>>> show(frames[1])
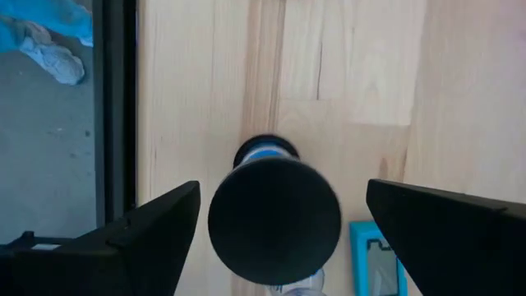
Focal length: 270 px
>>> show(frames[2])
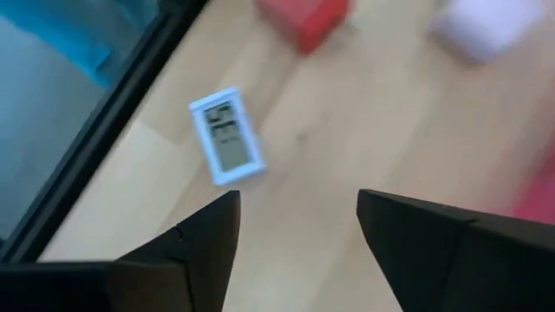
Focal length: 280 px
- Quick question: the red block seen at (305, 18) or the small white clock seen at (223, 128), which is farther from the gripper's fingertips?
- the red block
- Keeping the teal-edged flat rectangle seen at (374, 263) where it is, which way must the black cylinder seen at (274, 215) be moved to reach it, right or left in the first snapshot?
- right
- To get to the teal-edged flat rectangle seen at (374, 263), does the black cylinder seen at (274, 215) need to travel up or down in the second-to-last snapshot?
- down
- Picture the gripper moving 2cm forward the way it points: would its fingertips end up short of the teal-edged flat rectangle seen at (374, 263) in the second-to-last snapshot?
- yes
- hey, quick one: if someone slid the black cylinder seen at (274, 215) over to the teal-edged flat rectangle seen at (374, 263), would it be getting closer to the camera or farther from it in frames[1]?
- farther
